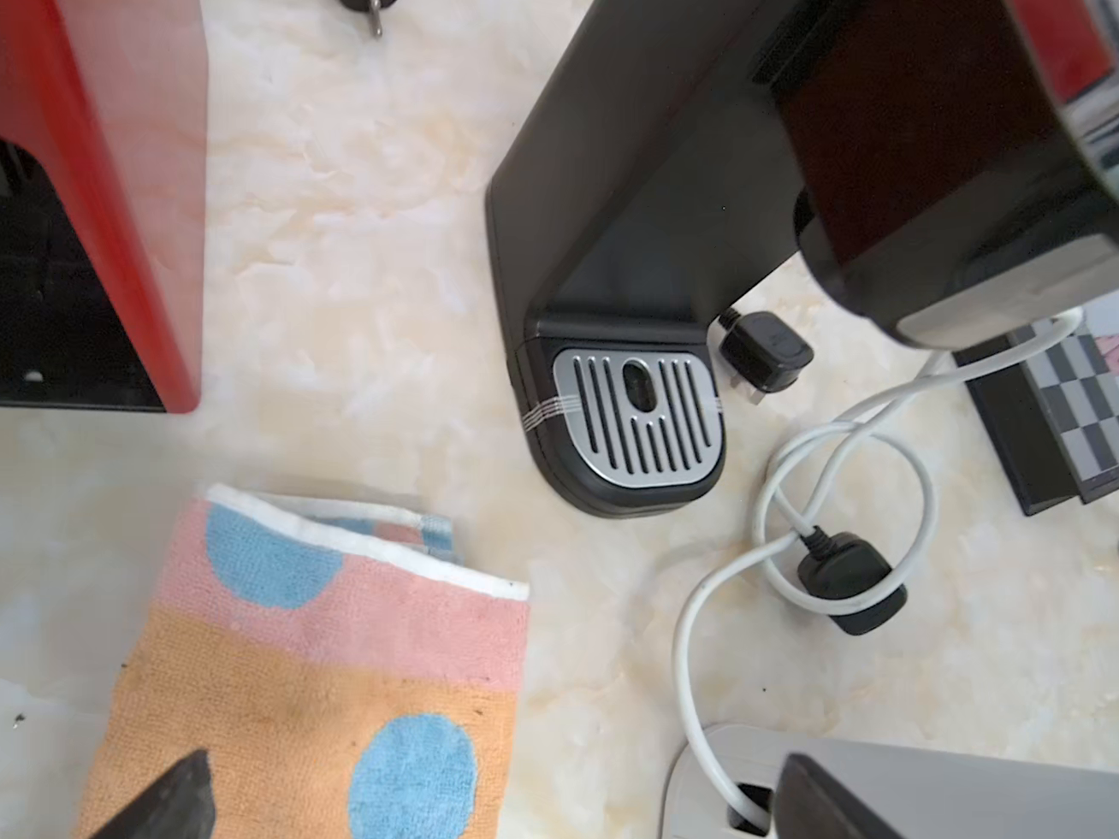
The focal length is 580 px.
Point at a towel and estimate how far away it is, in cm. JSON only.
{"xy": [326, 655], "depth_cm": 18.5}
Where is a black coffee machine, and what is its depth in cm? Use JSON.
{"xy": [998, 138], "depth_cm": 12.7}
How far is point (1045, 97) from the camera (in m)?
0.118
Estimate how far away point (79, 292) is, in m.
0.221
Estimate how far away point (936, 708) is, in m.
0.352
